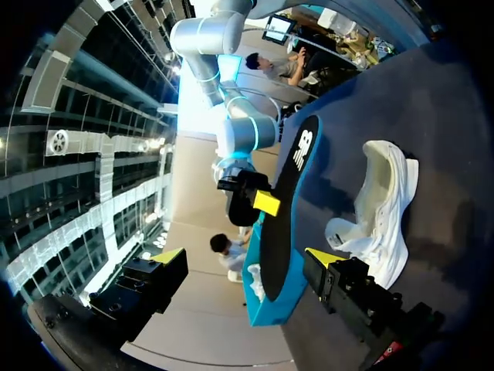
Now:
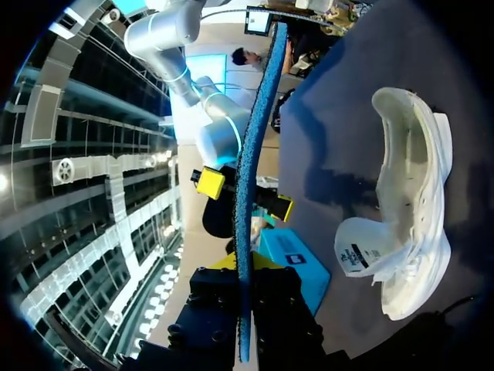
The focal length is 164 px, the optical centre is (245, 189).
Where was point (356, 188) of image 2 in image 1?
[341, 201]
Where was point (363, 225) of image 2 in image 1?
[345, 223]
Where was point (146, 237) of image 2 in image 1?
[127, 221]
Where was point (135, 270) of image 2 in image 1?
[113, 253]
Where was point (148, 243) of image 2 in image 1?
[129, 228]
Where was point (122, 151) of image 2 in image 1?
[117, 131]
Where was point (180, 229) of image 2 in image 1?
[162, 218]
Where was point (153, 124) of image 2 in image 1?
[151, 109]
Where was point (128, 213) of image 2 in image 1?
[114, 195]
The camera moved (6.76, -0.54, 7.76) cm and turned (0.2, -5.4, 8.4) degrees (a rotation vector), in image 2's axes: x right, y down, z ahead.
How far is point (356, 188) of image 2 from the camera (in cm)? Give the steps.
In image 1: (341, 201)
Lens distortion: too large to triangulate
Estimated depth ≈ 29.7 cm
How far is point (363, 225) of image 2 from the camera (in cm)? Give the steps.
In image 1: (345, 223)
Lens distortion: too large to triangulate
Estimated depth ≈ 12.5 cm
